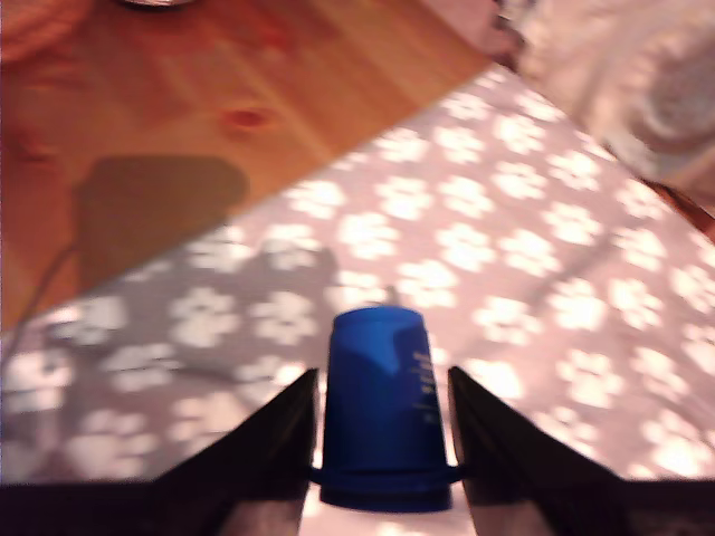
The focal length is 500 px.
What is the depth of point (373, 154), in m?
0.342
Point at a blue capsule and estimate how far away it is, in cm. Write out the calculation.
Pixel: (380, 422)
Edges: (380, 512), (409, 310)
Size in the image = sqrt((409 - 380)**2 + (512 - 310)**2) = 204 px
Real size ~ 4.3 cm
Depth = focal length * real size / size in the image = 500 * 4.3 / 204 = 10.5 cm
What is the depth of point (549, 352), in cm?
28.4
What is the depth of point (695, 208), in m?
0.463
